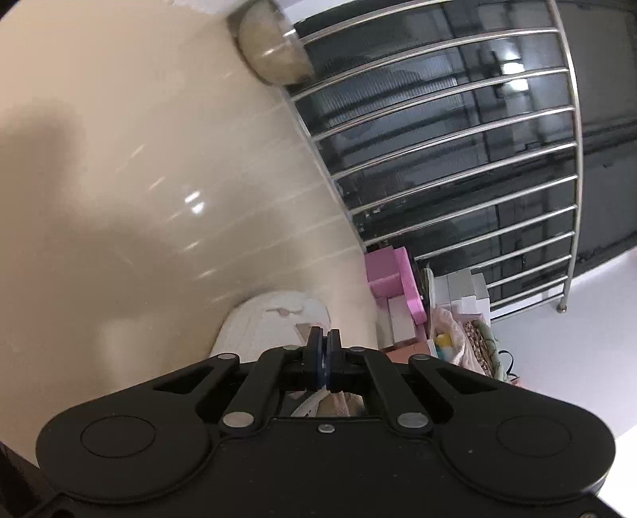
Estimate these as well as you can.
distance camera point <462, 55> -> 607 mm.
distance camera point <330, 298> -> 497 mm.
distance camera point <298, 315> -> 212 mm.
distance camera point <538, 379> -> 945 mm.
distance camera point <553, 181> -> 760 mm.
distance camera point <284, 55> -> 432 mm.
